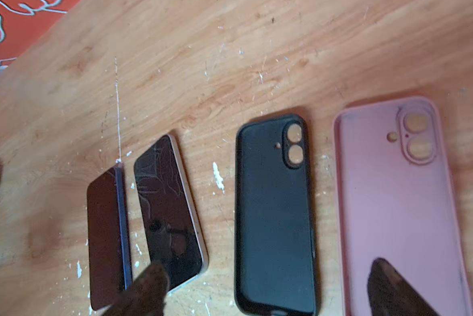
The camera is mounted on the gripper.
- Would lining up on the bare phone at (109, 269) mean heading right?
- no
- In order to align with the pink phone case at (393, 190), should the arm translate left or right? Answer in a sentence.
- The answer is right.
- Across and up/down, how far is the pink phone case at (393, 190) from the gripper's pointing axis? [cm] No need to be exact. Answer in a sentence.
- You'd move 9 centimeters to the right and 4 centimeters down.
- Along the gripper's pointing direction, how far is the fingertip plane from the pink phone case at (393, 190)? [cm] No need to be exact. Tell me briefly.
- Close to 9 centimeters.
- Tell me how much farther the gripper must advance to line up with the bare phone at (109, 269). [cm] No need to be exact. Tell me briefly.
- 15 centimeters along the approach axis.
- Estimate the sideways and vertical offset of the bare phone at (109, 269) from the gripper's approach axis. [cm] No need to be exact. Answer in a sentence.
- In gripper coordinates, pointing the fingers straight at the bare phone at (109, 269) calls for a shift of 19 centimeters to the left and 20 centimeters down.
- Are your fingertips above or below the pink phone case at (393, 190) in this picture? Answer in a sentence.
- The fingertips appear below the pink phone case at (393, 190) in the picture.
